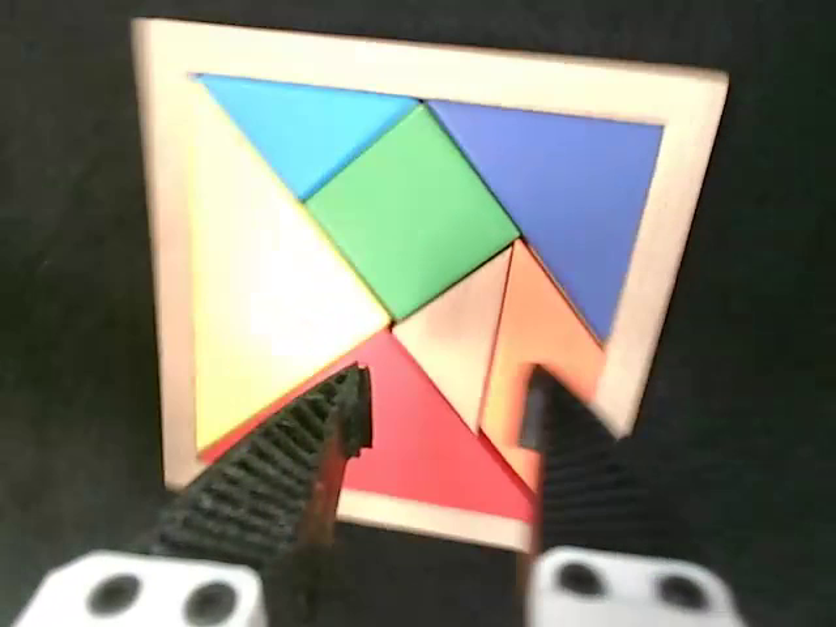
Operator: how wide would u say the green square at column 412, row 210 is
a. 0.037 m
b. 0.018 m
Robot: a
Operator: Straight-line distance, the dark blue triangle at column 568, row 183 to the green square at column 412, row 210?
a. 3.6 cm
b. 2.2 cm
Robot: a
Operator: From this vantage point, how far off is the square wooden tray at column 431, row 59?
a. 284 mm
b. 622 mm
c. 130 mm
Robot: c
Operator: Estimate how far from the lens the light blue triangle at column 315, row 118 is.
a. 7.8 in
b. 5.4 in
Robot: b
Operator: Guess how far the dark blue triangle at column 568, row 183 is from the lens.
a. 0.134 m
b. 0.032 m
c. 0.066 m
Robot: a
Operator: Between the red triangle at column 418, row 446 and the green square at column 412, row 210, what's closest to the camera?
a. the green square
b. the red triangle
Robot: a
